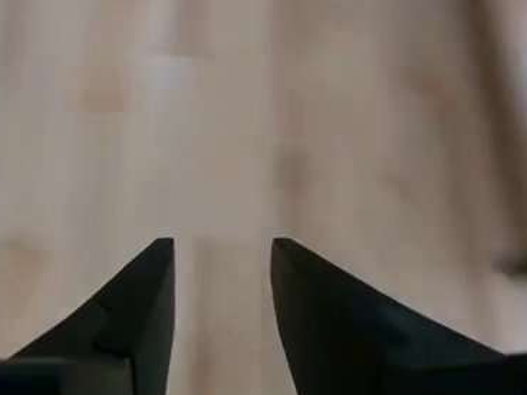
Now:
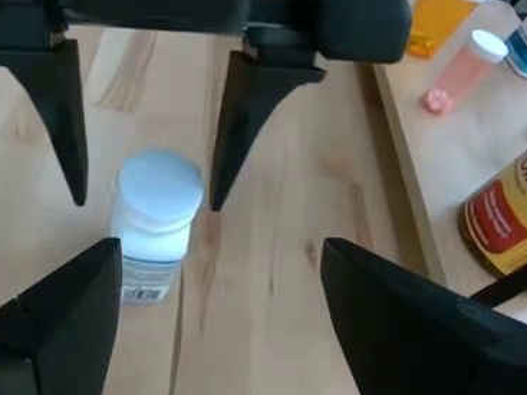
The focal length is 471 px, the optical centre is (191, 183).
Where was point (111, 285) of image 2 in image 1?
on the gripper
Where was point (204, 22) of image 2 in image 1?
moved
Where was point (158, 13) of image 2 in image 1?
moved
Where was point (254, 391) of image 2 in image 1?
hidden
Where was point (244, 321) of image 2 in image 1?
hidden
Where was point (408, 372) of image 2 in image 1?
on the gripper
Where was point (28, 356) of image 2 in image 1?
on the gripper
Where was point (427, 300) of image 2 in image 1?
on the gripper
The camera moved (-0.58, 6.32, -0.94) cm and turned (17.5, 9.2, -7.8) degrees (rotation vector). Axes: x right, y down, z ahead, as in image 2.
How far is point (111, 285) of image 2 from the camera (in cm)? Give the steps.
Same point in image 1: it moves with the camera, so can't triangulate
Depth ≈ 9.2 cm
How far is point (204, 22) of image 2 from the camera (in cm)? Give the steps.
Same point in image 1: it moved, so can't triangulate
Depth ≈ 12.0 cm
